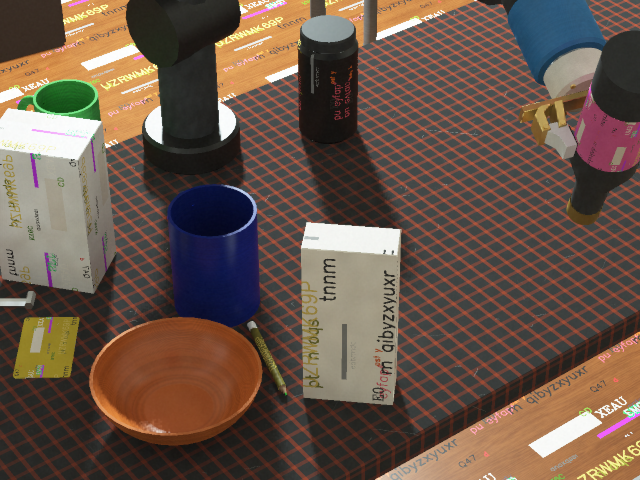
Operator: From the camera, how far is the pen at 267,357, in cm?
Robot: About 151cm.
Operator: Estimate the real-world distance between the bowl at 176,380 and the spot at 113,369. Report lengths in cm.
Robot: About 6cm.
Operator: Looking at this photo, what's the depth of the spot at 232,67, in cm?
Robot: About 327cm.
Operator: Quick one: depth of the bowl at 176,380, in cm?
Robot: About 149cm.
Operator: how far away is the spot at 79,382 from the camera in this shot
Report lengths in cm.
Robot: About 149cm.
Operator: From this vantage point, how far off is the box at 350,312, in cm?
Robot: About 140cm.
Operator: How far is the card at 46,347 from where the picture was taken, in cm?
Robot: About 153cm.
